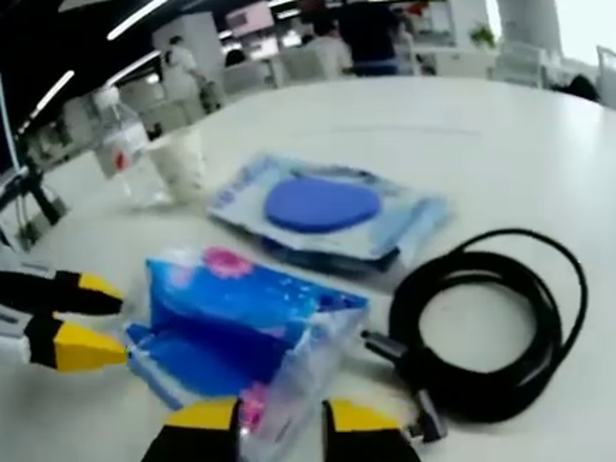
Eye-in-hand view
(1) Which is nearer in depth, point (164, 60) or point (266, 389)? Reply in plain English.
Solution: It looks like point (266, 389) is nearer.
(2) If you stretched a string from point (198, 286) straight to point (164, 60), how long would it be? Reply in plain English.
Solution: About 363.2 centimeters apart.
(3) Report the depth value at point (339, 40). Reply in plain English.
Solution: I'd say 226.5 centimeters.
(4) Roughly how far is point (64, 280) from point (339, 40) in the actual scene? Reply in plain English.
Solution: ~276.3 centimeters
